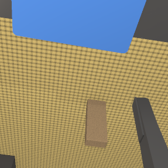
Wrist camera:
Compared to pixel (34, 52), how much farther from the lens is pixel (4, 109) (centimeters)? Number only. 43
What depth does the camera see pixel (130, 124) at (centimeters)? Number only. 195
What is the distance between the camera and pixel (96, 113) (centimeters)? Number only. 166
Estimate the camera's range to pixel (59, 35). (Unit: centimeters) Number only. 43
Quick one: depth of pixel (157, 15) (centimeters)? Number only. 40
